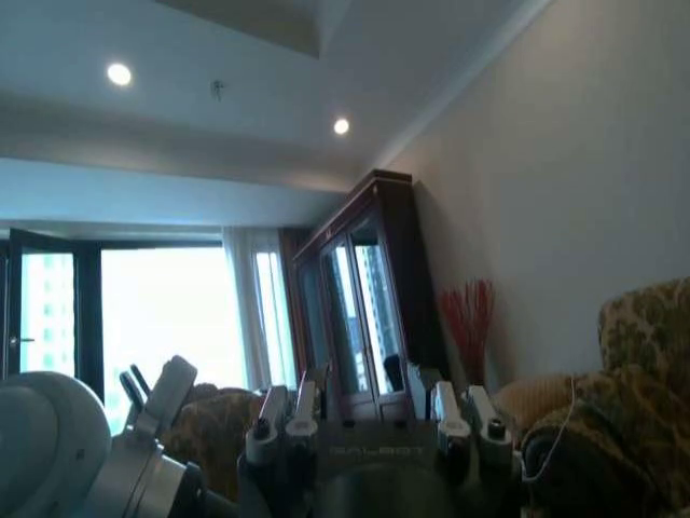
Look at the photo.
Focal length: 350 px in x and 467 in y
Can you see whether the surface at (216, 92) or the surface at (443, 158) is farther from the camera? the surface at (443, 158)
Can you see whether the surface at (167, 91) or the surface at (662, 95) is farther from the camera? the surface at (167, 91)
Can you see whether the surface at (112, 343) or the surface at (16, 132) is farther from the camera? the surface at (112, 343)
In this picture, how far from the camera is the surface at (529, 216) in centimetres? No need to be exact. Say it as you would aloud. two hundred fifteen centimetres
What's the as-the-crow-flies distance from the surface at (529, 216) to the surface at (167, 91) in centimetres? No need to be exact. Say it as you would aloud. two hundred thirty-five centimetres
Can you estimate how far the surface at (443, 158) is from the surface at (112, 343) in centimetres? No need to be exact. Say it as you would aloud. three hundred eleven centimetres
